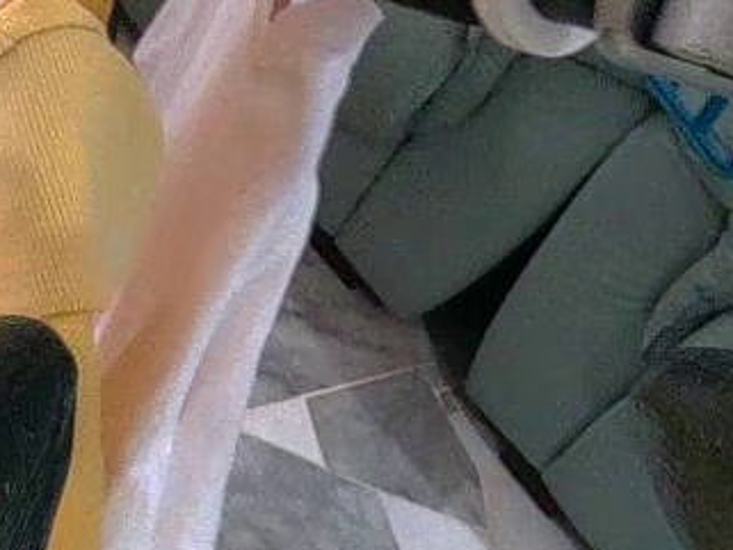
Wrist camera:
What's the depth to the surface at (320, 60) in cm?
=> 31.1 cm
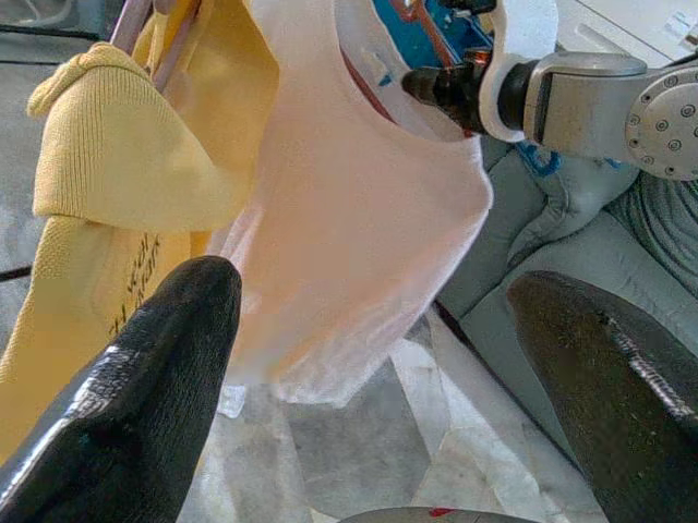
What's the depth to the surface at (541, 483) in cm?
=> 109.2 cm
